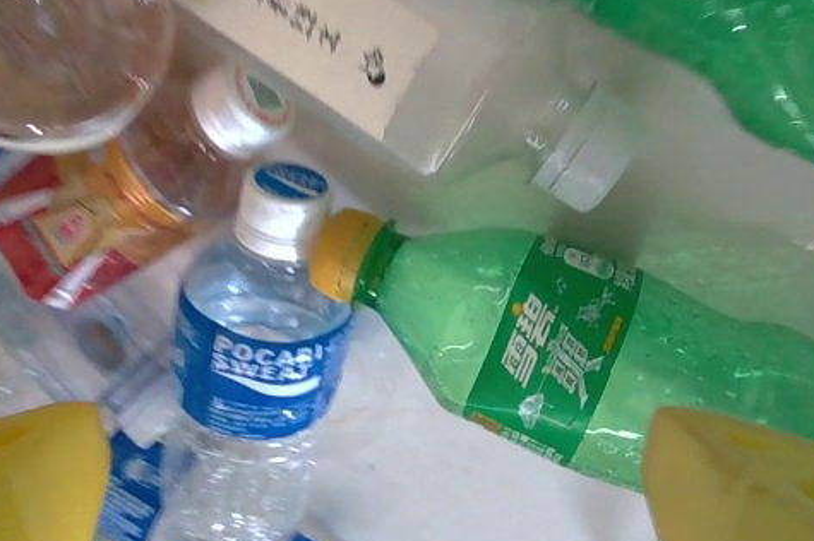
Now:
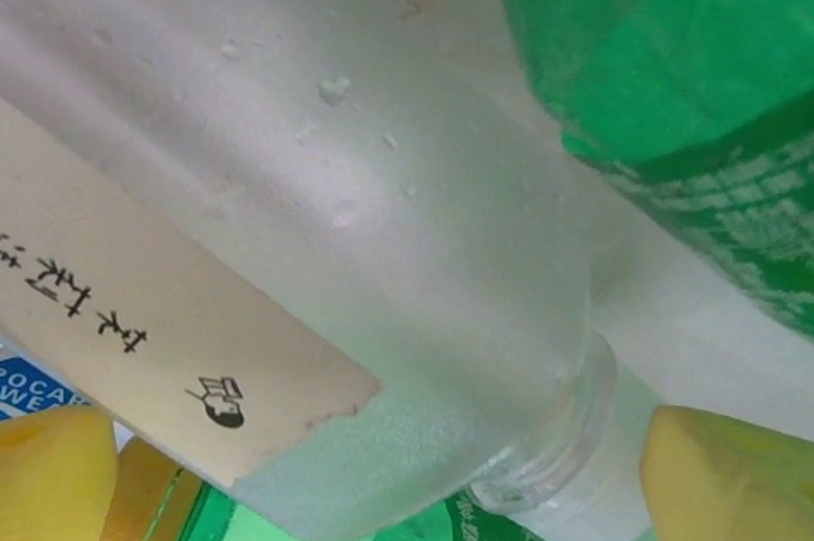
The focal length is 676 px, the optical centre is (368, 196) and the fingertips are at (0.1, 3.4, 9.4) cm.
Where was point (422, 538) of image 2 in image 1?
[516, 236]
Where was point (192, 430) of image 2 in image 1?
[362, 97]
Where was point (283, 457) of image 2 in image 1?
[403, 97]
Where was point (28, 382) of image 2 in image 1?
[307, 176]
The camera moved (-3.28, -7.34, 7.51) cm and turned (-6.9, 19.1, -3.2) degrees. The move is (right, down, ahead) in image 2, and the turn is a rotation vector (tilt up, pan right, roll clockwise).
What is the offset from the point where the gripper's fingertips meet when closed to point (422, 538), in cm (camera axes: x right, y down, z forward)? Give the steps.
Same point in image 1: (516, 236)
Lens distortion: small
Without the rotation = (516, 236) rotated by (6.9, -19.1, 3.2) degrees = (288, 156)
Parallax in y = 156 − 538 = -382 px
Pixels from centre = 156 − 196 = -40 px
Depth = (focal length × move down − pixels from centre × move ahead) ÷ parallax = (676 × (-7.34) − (-40) × 7.51) ÷ (-382) = (-4961.84 − (-300.4)) ÷ (-382) = -4661.44 ÷ (-382) = 12.2 cm
Right of the camera = (x − centre x) × depth ÷ focal length = (422 − 368) × 12.2 ÷ 676 = 1.0 cm
Down from the camera = (y − centre y) × depth ÷ focal length = (538 − 196) × 12.2 ÷ 676 = 6.2 cm
Offset = (right, down, depth) − fingertips = (1.0, 6.2, 12.2) − (0.1, 3.4, 9.4) = (0.9, 2.8, 2.8) cm
Is that point where the fingertips would close? no
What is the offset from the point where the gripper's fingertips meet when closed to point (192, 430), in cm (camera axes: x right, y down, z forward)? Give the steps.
Same point in image 1: (362, 97)
Lens distortion: small
Without the rotation = (362, 97) rotated by (6.9, -19.1, 3.2) degrees = (132, -4)
Parallax in y = -4 − 430 = -434 px
Pixels from centre = -4 − 196 = -200 px
Depth = (focal length × move down − pixels from centre × move ahead) ÷ parallax = (676 × (-7.34) − (-200) × 7.51) ÷ (-434) = (-4961.84 − (-1502)) ÷ (-434) = -3459.84 ÷ (-434) = 8.0 cm
Right of the camera = (x − centre x) × depth ÷ focal length = (192 − 368) × 8.0 ÷ 676 = -2.1 cm
Down from the camera = (y − centre y) × depth ÷ focal length = (430 − 196) × 8.0 ÷ 676 = 2.8 cm
Offset = (right, down, depth) − fingertips = (-2.1, 2.8, 8.0) − (0.1, 3.4, 9.4) = (-2.2, -0.6, -1.4) cm
Is that point where the fingertips would close? maybe
